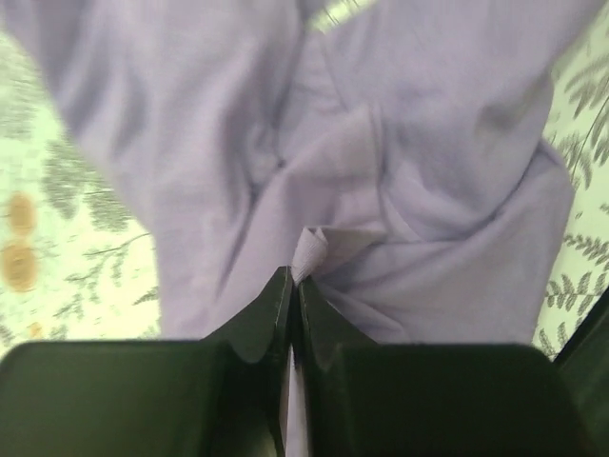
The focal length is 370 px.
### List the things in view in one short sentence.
There is a lavender-grey cloth, a dark gripper and a light surface with a leaf pattern.

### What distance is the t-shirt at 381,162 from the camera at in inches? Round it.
Around 7 in.

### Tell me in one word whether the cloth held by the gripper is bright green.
No, lavender.

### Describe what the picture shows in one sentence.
A dark gripper pinches a fold of crumpled lavender-grey fabric lying on a pale surface printed with leafy plants.

